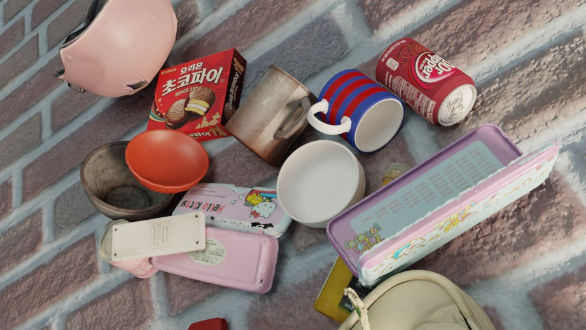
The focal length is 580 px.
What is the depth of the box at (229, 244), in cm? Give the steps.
Endpoints: (151, 258), (269, 290)
Actual size: about 16.4 cm
Size in pixels = sqrt((269 - 151)^2 + (290 - 258)^2) = 122 px
Depth = focal length * actual size / size in pixels = 580 * 16.4 / 122 = 78.0 cm
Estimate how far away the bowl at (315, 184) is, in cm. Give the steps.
Endpoints: (283, 210), (355, 155)
Actual size: about 10.9 cm
Size in pixels = sqrt((355 - 283)^2 + (210 - 155)^2) = 91 px
Depth = focal length * actual size / size in pixels = 580 * 10.9 / 91 = 69.5 cm
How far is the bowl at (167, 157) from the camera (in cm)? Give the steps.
Endpoints: (125, 161), (209, 161)
Actual size: about 12.4 cm
Size in pixels = 209 - 125 = 84 px
Depth = focal length * actual size / size in pixels = 580 * 12.4 / 84 = 85.6 cm
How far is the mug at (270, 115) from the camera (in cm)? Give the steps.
Endpoints: (300, 82), (248, 149)
Actual size: about 11.1 cm
Size in pixels = sqrt((300 - 248)^2 + (149 - 82)^2) = 85 px
Depth = focal length * actual size / size in pixels = 580 * 11.1 / 85 = 75.7 cm
